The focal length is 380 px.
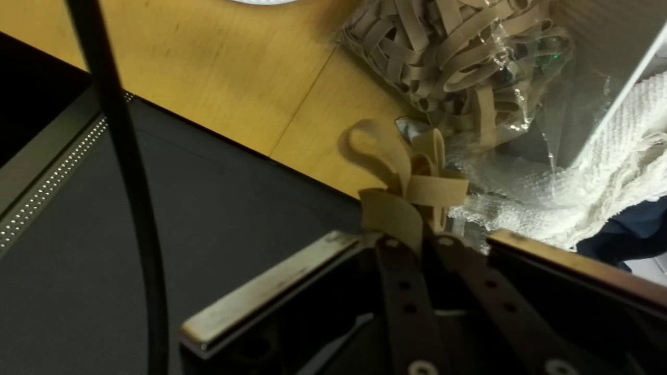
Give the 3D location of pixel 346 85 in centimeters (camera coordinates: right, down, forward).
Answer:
(1.6, -11.8, 44.2)

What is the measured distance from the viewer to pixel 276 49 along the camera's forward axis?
419 millimetres

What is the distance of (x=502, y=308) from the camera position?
0.09 metres

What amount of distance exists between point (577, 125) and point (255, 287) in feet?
0.89

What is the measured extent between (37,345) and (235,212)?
0.26m

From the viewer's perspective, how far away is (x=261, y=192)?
1.788 ft

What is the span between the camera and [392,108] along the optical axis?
1.505 ft

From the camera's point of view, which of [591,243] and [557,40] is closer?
[557,40]

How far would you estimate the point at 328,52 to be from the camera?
418mm

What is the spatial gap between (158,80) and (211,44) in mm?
85

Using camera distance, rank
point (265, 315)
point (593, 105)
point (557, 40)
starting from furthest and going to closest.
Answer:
point (557, 40) > point (593, 105) > point (265, 315)

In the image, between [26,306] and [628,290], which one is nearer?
[628,290]

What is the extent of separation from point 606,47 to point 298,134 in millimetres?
327

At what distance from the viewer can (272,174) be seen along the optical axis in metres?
0.53

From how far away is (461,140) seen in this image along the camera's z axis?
346mm

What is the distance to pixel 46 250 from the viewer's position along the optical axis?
387 mm

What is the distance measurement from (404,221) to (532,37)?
0.25m

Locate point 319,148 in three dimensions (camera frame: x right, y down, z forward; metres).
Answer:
(-0.018, -0.052, 0.504)

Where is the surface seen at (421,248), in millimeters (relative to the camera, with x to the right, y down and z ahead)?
(30, 21, 131)

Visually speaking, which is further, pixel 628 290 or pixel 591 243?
pixel 591 243

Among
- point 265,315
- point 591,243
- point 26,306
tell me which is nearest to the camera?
point 265,315

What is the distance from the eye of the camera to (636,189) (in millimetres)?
349

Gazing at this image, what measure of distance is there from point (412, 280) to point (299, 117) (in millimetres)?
396
